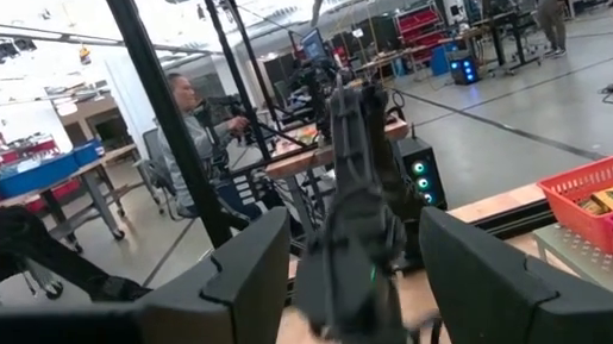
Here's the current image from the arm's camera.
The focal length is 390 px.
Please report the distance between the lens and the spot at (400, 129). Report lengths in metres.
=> 1.93 metres
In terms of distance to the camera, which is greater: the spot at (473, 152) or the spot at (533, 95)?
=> The spot at (533, 95)
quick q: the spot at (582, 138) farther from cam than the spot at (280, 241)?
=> Yes
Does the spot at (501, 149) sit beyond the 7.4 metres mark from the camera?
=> No
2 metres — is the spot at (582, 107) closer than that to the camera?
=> No
